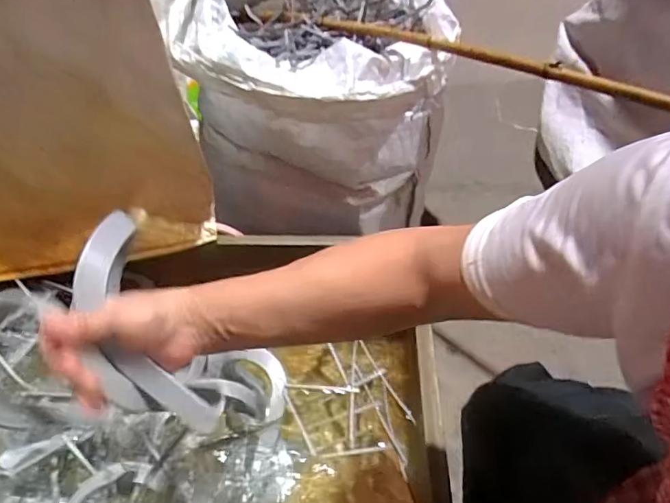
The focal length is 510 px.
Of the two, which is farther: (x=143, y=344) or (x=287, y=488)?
(x=287, y=488)

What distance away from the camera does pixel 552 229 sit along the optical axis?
276 mm

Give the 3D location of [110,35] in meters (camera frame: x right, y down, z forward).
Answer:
(-0.291, -0.279, 0.620)

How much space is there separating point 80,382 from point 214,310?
0.107 metres

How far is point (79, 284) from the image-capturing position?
0.442 metres

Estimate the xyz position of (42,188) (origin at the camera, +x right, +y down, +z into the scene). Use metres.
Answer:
(-0.491, -0.106, 0.817)

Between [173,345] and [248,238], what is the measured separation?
44.4 cm

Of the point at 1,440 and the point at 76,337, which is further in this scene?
the point at 1,440

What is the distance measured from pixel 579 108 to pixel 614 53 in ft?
0.444

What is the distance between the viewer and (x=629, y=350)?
10.03 inches

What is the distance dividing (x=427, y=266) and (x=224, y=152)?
64.0 centimetres

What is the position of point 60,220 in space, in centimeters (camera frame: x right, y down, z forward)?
(-47.9, -5.4, 85.1)

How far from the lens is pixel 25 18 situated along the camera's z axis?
24.25 inches

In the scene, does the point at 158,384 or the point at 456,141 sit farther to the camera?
the point at 456,141

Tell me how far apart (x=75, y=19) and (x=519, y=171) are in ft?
3.703

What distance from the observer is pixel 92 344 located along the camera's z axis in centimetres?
37.1

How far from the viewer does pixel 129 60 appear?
0.654 m

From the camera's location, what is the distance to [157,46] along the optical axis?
0.635 m

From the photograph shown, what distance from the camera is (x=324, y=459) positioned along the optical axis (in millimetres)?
641

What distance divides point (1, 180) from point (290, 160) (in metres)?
0.477

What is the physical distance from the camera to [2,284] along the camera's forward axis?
836 mm

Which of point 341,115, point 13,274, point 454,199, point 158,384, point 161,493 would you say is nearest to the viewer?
point 158,384

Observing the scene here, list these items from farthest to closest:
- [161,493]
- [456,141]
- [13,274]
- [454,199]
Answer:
[456,141] > [454,199] > [13,274] > [161,493]
